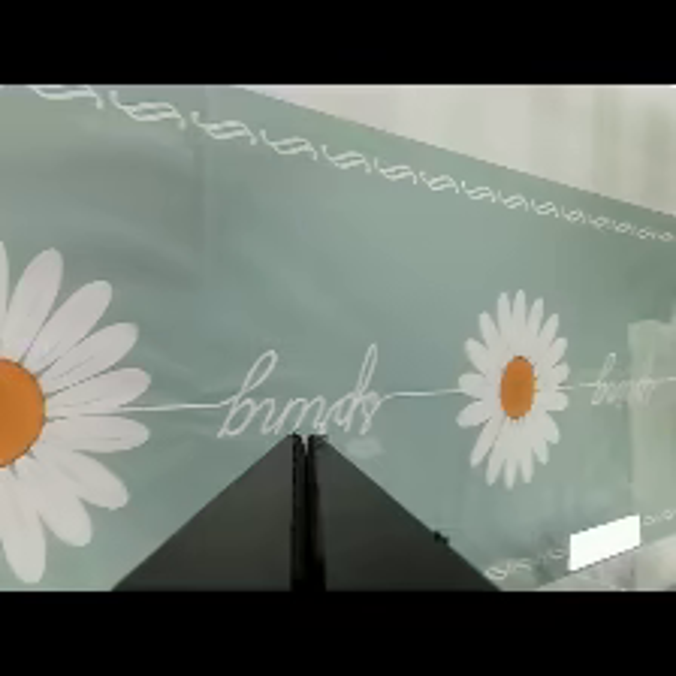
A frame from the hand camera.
Q: The point at column 76, row 502 vs the point at column 475, row 523: is the first one nearer the camera? Write 1 for yes and 0 for no.
A: 1
Q: If I'm looking through this camera, how far away is the point at column 487, row 297? Reply in plain English.
A: Roughly 42.6 cm.
Q: How long would a straight line from the point at column 402, row 393 to the point at column 475, row 523 be? Reply in plain English.
A: About 10.3 cm.
Q: distance from camera to the point at column 40, row 424? Reply in plain English.
A: Estimated at 25.6 cm.
Q: How far into the scene is the point at column 402, row 393, counting from the camera? Reply in plain English.
A: I'd estimate 38.1 cm.
Q: how far away is the point at column 565, row 125 from the camera in this shot
Reply in plain English.
A: I'd estimate 47.0 cm.
